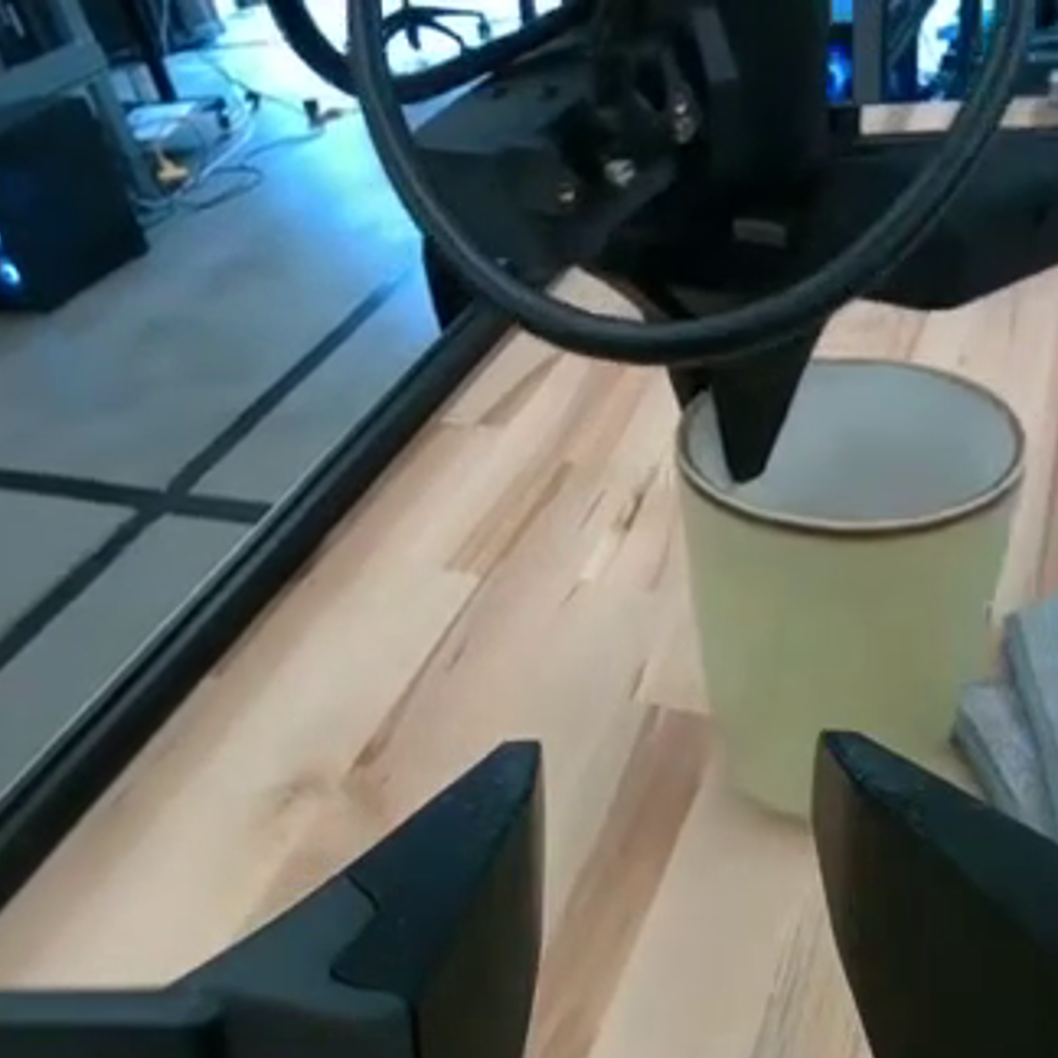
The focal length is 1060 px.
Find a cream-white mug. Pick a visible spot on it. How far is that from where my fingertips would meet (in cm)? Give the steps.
Where the fingertips would meet: pixel (674, 783), depth ~ 11.0 cm
Cream-white mug: pixel (844, 550), depth ~ 25.9 cm
Forward = object depth - fingertip depth = 25.9 - 11.0 = 14.9 cm
Right of the fingertips ~ 5.5 cm
Down from the fingertips ~ -3.1 cm
Straight-line distance = sqrt(forward**2 + right**2 + down**2) = sqrt(14.9**2 + 5.5**2 + (-3.1)**2) = 16.2 cm
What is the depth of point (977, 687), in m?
0.373
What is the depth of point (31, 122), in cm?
301.1
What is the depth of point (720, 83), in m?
0.249
